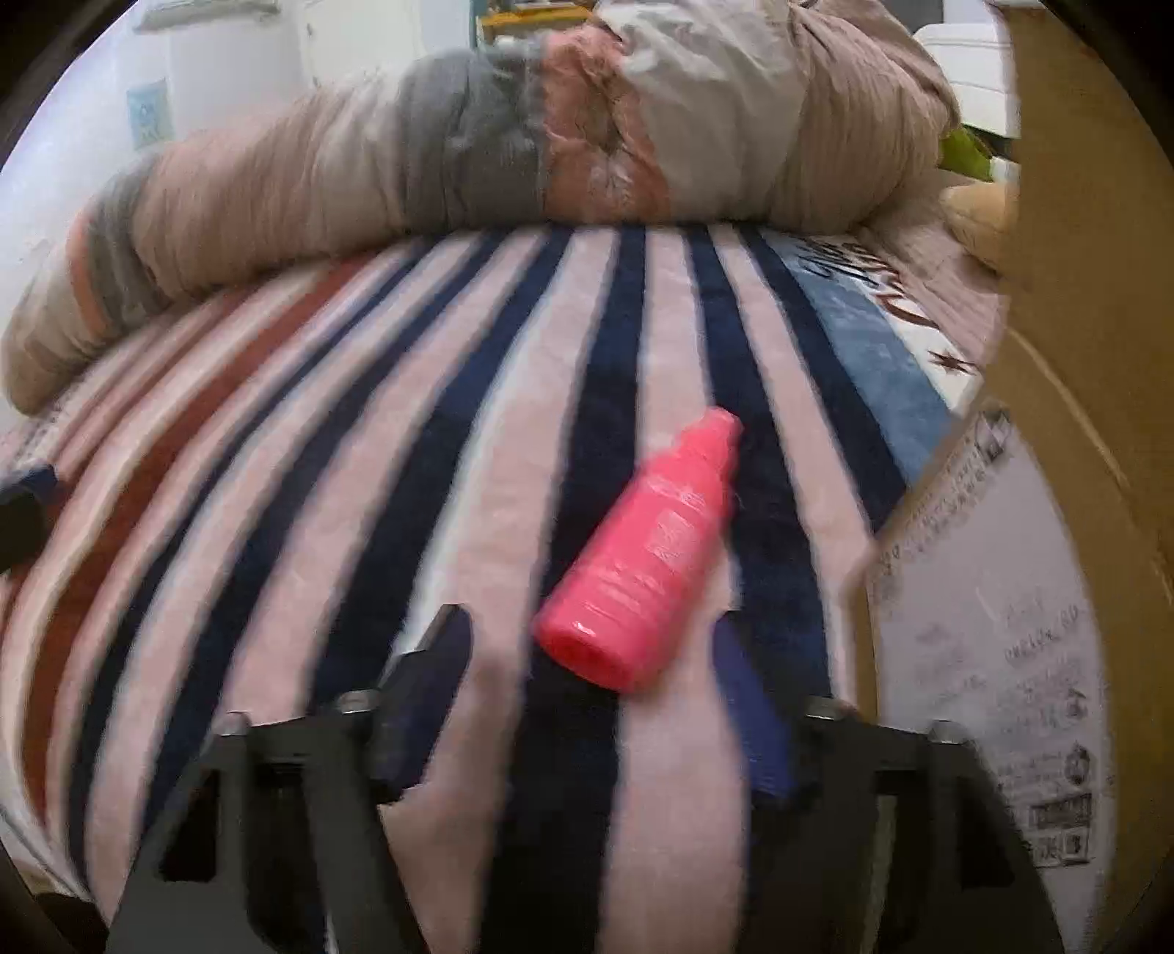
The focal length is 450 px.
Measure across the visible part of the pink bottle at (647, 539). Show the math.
True size ≈ 3.5 cm
Endpoints: (609, 513), (704, 579)
Size in pixels = √((704 − 609)² + (579 − 513)²) = 116 px
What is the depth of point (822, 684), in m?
0.120
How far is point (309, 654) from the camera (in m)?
0.128
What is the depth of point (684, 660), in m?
0.129
